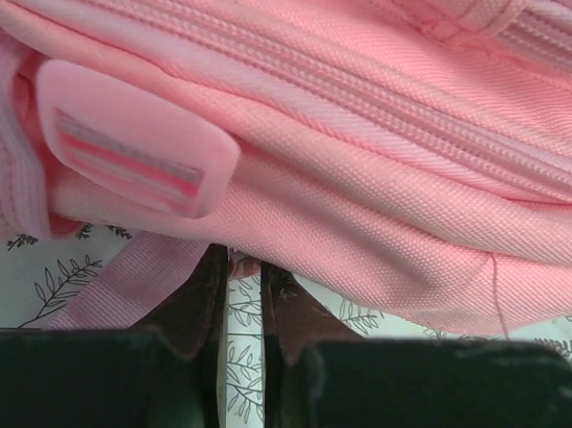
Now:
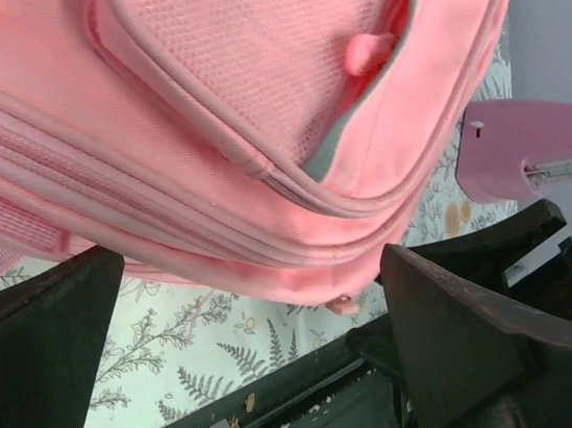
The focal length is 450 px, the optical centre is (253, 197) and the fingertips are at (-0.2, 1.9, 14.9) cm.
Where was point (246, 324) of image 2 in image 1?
[566, 310]
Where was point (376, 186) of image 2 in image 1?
out of view
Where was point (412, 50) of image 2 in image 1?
out of view
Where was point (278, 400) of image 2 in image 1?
out of view
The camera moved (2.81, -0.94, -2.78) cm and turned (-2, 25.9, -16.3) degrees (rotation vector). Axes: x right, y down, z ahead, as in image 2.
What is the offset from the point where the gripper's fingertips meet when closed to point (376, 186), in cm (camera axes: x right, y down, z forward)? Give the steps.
Same point in image 1: out of view, so can't triangulate
Depth: about 17.0 cm
Right of the camera = (x - centre x) * depth / focal length = (376 - 253) * 17.0 / 450 = 4.6 cm
Down from the camera = (y - centre y) * depth / focal length = (186 - 197) * 17.0 / 450 = -0.4 cm
Offset = (right, down, depth) - fingertips = (4.6, -0.4, 17.0) - (-0.2, 1.9, 14.9) = (4.8, -2.3, 2.1) cm
Between the fingers? no
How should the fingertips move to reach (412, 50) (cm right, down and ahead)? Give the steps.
Same point in image 1: out of view, so can't triangulate
Depth: about 17.4 cm
Right of the camera = (x - centre x) * depth / focal length = (412 - 253) * 17.4 / 450 = 6.1 cm
Down from the camera = (y - centre y) * depth / focal length = (50 - 197) * 17.4 / 450 = -5.7 cm
Offset = (right, down, depth) - fingertips = (6.1, -5.7, 17.4) - (-0.2, 1.9, 14.9) = (6.3, -7.6, 2.5) cm
Between the fingers? no
